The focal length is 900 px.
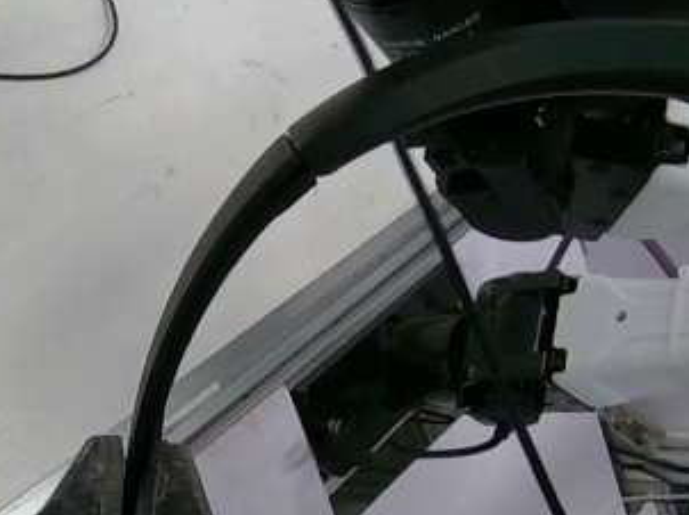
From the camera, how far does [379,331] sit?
24.81 inches

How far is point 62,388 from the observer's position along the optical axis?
440 mm

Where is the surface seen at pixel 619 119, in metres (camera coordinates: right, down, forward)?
(0.083, -0.041, 0.302)

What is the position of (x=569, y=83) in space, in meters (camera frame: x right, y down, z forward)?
(0.026, -0.020, 0.116)

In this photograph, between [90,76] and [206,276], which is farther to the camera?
[90,76]

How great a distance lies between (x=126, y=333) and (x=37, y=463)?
0.288 ft

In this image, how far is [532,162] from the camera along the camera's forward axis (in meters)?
0.290

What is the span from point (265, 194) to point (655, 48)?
4.9 centimetres

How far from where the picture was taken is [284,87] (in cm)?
59.3

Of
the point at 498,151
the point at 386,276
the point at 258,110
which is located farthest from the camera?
the point at 386,276

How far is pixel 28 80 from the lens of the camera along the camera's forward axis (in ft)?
1.467

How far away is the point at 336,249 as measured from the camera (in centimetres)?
61.5

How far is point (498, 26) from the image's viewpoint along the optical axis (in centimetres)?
27.0

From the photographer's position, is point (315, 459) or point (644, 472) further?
point (644, 472)

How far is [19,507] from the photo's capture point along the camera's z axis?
1.351 ft

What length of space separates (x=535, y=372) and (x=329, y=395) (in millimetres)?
133

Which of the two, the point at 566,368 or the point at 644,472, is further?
the point at 644,472

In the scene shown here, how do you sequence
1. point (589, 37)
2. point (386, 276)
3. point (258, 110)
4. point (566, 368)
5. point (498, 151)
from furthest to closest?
point (386, 276), point (258, 110), point (566, 368), point (498, 151), point (589, 37)

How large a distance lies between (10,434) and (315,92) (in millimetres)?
314

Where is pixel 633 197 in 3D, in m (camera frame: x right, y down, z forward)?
(0.092, -0.019, 0.319)

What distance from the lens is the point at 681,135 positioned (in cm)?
30.5
